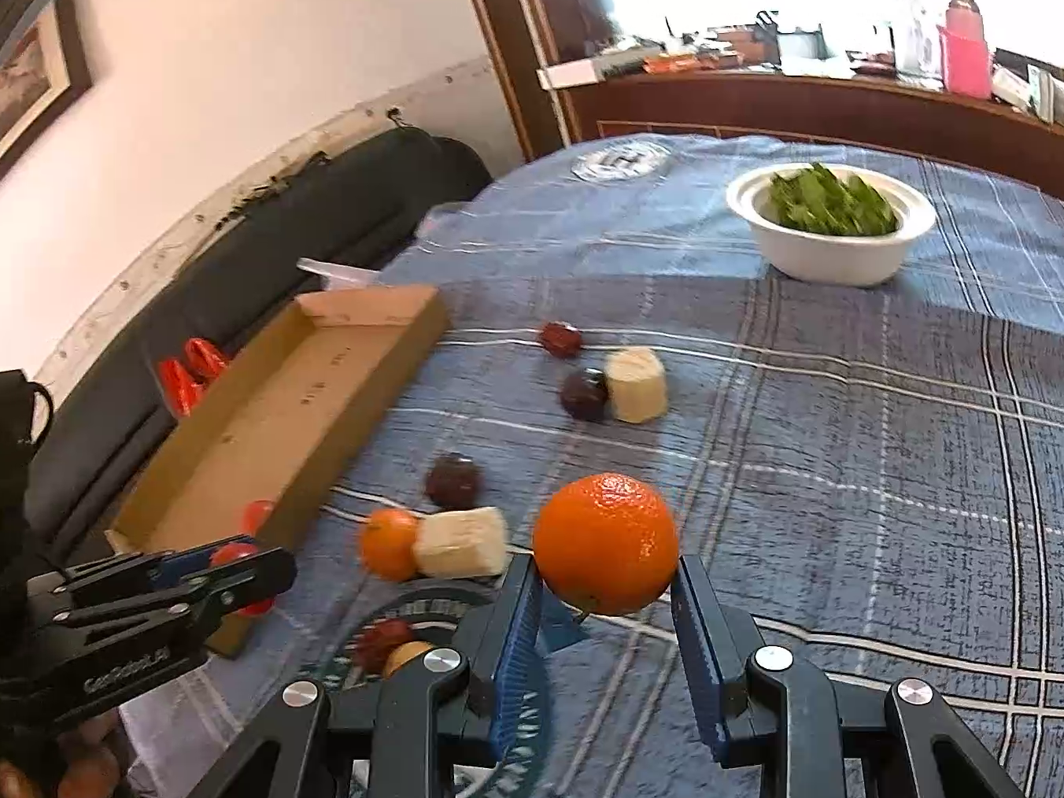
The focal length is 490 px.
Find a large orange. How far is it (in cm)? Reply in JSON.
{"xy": [605, 535], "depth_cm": 10.7}
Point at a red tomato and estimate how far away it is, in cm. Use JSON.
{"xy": [256, 514], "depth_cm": 23.2}
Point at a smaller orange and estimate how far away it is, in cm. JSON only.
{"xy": [386, 539], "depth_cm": 20.2}
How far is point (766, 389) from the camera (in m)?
0.244
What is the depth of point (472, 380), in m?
0.311
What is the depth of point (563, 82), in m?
0.911
